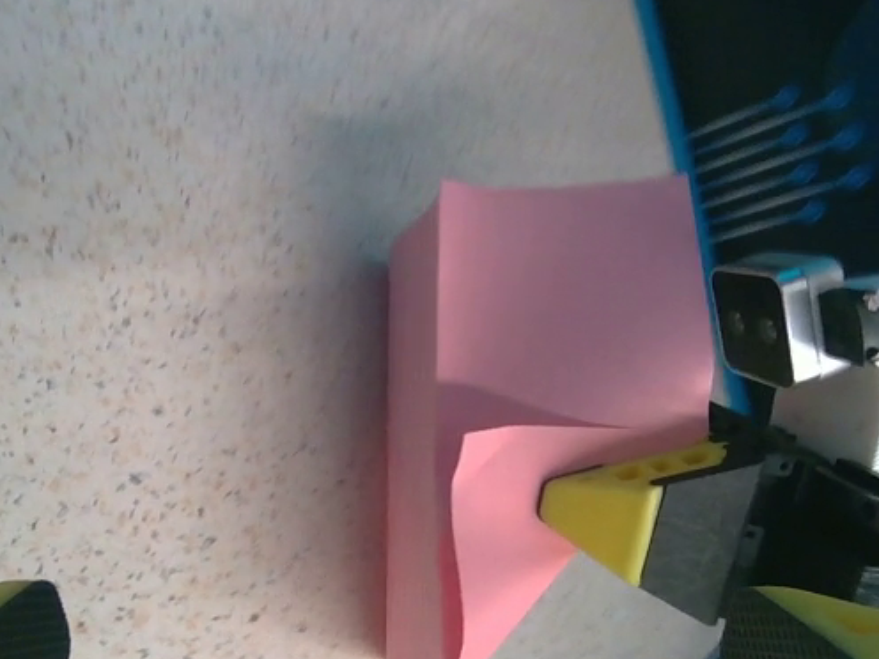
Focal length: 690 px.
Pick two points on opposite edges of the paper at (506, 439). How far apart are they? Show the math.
Actual span ≈ 12.8 cm
Edge pixels: (388, 438), (695, 441)
Span in the image = √((695 − 388)² + (441 − 438)²) = 307 px
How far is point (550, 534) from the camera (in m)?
0.247
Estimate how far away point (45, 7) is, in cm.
25.5
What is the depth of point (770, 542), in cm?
23.2
